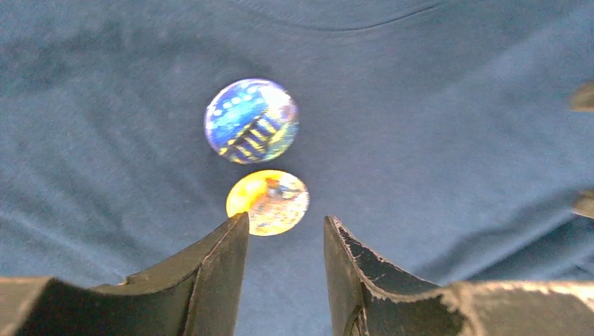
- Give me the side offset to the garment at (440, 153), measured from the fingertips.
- 9.3 centimetres right.
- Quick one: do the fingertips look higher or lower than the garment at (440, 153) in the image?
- Lower.
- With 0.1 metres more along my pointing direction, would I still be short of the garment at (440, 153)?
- No.
